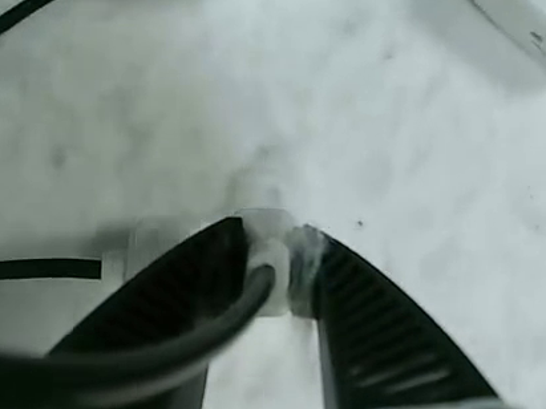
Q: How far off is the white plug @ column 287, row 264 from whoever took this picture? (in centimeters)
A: 12.8
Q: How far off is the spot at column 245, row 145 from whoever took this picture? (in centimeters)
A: 19.6
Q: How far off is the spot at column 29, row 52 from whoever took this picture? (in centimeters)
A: 19.2
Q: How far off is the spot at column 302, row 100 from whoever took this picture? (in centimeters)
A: 20.1
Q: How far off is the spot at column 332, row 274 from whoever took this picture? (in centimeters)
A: 12.3
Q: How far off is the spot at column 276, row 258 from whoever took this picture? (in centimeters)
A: 12.8
